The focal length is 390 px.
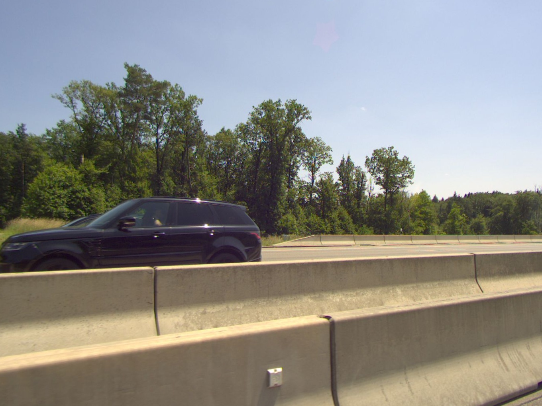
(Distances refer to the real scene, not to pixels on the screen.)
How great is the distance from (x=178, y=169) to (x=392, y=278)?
6155cm

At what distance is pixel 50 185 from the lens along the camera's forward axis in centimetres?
4065

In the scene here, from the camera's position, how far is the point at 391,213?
78.4m

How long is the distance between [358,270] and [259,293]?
176cm

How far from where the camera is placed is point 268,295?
5.02 meters

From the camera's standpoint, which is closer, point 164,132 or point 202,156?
point 164,132

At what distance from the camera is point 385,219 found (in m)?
78.9

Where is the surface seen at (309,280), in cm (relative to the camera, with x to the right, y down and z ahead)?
(52, 102, 539)

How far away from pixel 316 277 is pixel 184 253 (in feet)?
9.09

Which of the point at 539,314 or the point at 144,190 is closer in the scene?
the point at 539,314

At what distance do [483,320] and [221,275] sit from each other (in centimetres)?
270

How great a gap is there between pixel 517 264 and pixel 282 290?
5898mm

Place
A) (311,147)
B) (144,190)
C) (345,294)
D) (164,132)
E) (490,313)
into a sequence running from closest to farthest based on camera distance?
(490,313) < (345,294) < (144,190) < (164,132) < (311,147)

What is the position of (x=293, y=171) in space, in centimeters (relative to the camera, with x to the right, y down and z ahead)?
(407, -563, 7387)

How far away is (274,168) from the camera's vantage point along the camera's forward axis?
58431mm

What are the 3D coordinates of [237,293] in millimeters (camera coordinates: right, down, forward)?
(-412, 1064, 4767)

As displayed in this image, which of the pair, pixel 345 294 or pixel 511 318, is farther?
pixel 345 294

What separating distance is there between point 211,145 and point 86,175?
25832 mm

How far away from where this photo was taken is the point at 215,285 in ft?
15.2

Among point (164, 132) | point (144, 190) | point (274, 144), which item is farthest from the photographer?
point (274, 144)

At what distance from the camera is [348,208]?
74745 millimetres

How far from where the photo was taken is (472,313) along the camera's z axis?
136 inches

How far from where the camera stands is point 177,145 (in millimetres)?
57357
